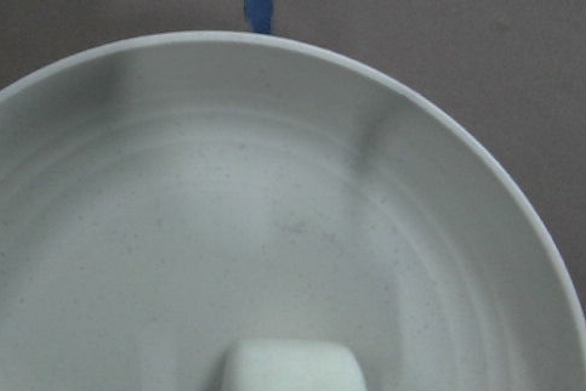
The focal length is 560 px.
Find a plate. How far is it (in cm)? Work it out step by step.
Pixel: (164, 198)
Endpoints: (226, 33), (226, 350)
Size in the image = 350 - 33 = 317 px
True size ≈ 9.3 cm
Distance = focal length · true size / size in the image = 560 · 9.3 / 317 = 16.4 cm
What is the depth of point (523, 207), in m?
0.157
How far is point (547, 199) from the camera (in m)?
0.179
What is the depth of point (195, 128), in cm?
17.2
